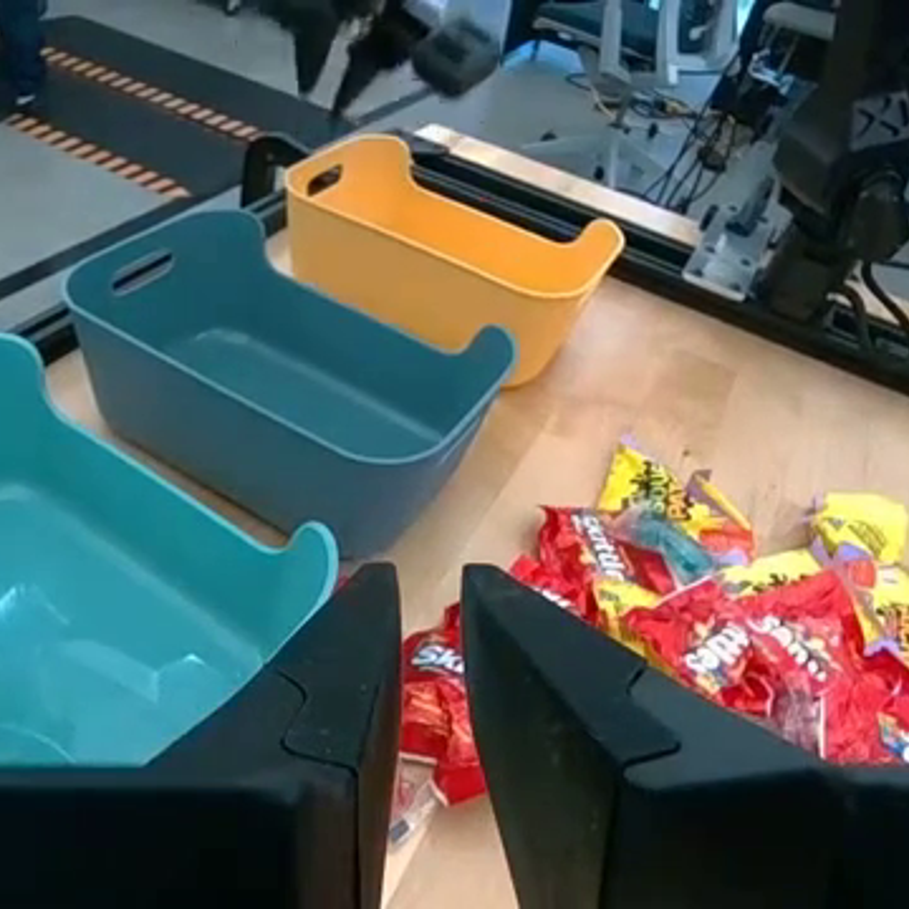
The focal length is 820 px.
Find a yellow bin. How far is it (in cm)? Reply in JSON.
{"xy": [400, 251], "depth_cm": 47.8}
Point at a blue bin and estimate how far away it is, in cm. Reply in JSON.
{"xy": [299, 433], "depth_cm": 33.2}
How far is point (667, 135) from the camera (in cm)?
317.8
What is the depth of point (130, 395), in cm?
38.9
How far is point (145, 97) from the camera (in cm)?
292.7
